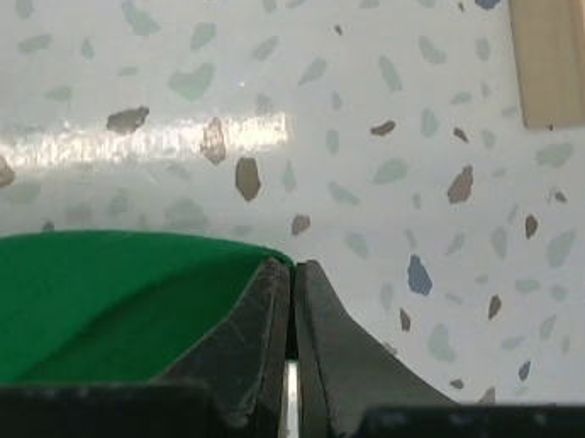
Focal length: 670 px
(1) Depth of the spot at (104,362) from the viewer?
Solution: 28.3 centimetres.
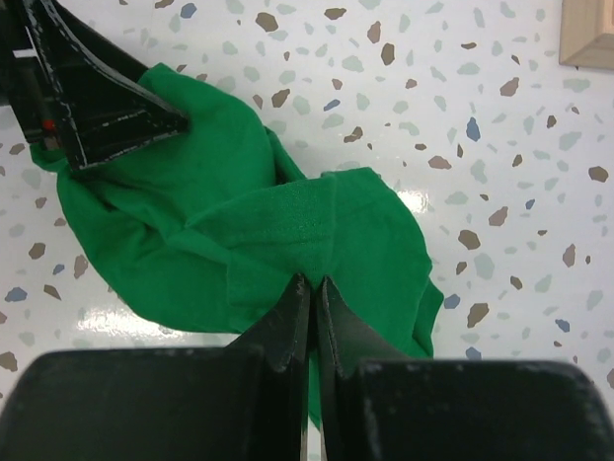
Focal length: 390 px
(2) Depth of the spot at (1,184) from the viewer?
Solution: 34.2 centimetres.
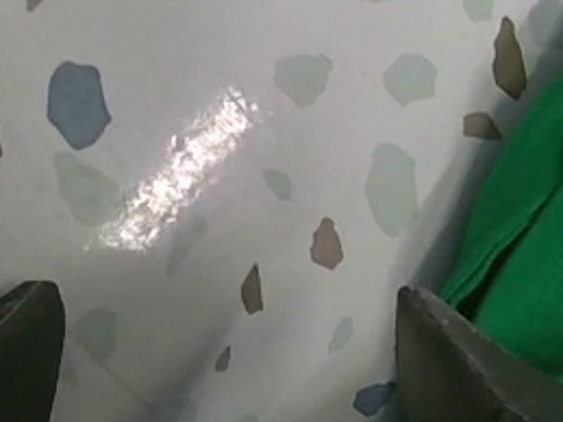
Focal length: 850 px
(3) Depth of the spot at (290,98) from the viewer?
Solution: 18.0 centimetres.
